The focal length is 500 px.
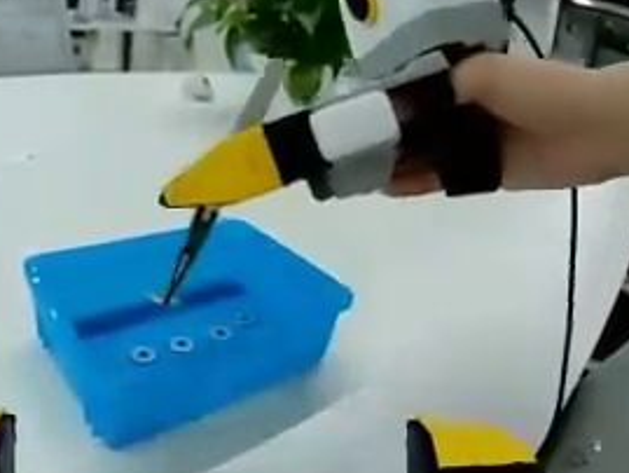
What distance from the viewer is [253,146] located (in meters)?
0.188

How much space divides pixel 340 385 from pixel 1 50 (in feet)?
5.599

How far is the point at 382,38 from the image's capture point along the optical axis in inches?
8.84

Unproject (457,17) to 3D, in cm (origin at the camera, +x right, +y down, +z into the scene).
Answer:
(6.8, -9.5, 20.2)

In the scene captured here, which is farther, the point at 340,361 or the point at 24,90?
the point at 24,90

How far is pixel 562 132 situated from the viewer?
0.663 feet

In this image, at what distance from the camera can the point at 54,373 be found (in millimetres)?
252

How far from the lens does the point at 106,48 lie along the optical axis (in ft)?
10.911

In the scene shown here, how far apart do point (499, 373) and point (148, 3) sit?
3.665 meters

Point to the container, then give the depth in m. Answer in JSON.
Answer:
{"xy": [143, 403], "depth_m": 0.215}

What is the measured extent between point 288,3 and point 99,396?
664 mm

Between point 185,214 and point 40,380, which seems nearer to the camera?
point 40,380

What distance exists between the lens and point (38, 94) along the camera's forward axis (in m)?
0.825

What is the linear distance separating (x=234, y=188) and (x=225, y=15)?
0.667 metres

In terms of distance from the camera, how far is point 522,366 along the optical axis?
354 mm

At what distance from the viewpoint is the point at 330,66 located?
744 millimetres

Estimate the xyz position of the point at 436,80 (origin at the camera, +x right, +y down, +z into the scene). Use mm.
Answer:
(53, -63, 197)

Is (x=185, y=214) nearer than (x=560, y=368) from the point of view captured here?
No
